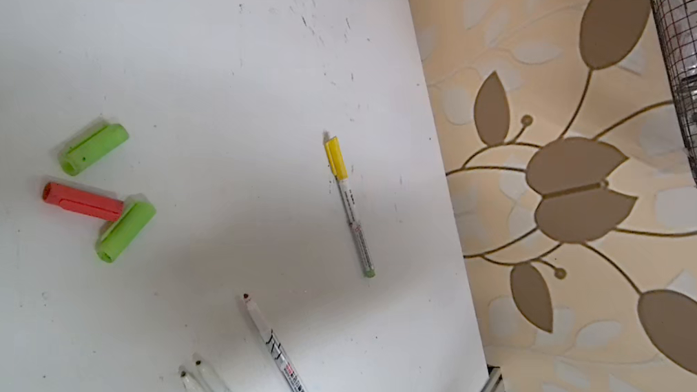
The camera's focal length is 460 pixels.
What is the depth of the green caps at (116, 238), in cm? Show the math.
Real size ≈ 4.1 cm
Opposite edges: (100, 259), (146, 201)
Size in the image = √((146 − 100)² + (259 − 201)²) = 74 px
Distance from the camera = focal length × real size ÷ size in the image = 460 × 4.1 ÷ 74 = 25.5 cm
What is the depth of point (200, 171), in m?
0.327
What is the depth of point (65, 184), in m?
0.250
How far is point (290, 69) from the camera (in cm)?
43.7
